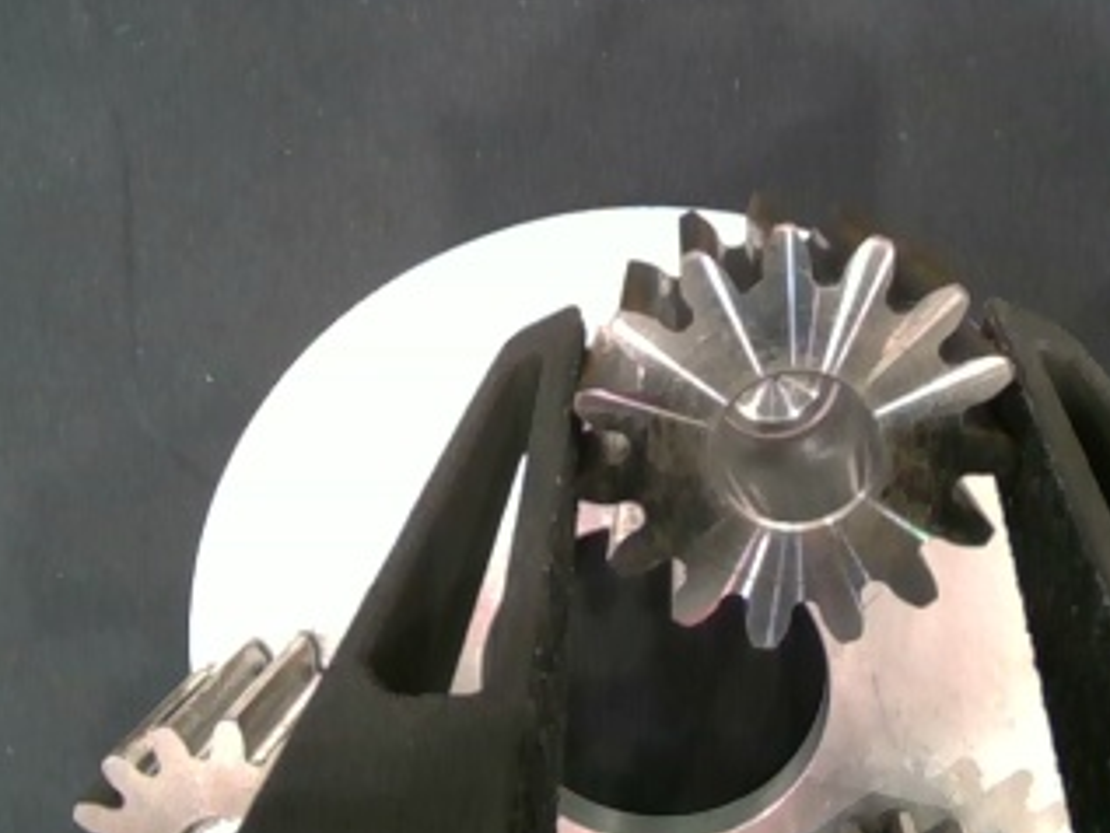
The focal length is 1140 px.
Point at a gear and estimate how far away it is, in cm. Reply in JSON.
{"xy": [772, 414], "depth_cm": 10.4}
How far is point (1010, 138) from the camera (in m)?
0.15
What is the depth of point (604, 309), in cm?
15.4
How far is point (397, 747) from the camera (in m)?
0.07
